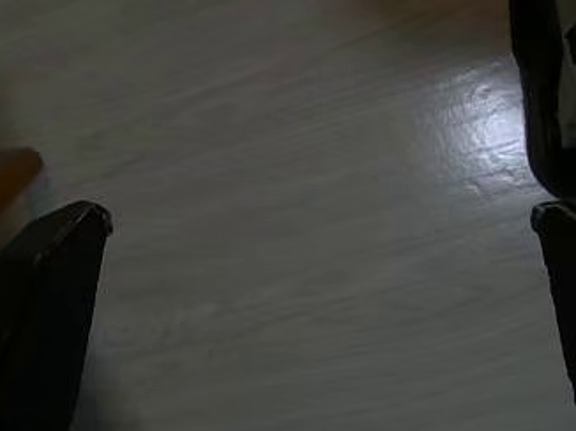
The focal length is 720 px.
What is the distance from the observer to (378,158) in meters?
0.518

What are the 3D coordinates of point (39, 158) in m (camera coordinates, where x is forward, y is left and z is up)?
(0.566, 0.198, 0.046)

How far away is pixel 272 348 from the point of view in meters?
0.599

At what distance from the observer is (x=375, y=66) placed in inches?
19.28

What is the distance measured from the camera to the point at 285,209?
54.7 cm

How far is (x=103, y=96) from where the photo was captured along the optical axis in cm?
53.5

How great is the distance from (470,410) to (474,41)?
292mm

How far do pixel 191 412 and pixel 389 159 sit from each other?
29.2 cm

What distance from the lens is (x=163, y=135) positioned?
0.539 meters

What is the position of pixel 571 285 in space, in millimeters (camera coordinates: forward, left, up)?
(102, -40, -10)

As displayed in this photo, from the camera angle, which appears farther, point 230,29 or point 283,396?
point 283,396

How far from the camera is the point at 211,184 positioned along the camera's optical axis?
0.549 metres

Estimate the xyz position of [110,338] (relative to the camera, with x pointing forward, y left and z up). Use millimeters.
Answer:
(629, 153, -105)

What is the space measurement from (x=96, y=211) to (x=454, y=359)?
50.4 cm

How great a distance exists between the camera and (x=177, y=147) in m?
0.541

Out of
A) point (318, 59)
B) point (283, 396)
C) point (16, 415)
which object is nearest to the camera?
point (16, 415)

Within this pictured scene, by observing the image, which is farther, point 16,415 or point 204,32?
point 204,32

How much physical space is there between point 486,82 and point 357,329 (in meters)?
0.217

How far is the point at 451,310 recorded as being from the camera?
55.4 centimetres

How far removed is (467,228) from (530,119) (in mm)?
96

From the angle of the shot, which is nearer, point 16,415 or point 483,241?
point 16,415

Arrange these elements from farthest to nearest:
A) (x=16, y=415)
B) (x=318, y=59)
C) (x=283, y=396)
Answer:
(x=283, y=396) → (x=318, y=59) → (x=16, y=415)

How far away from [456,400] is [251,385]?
6.56 inches
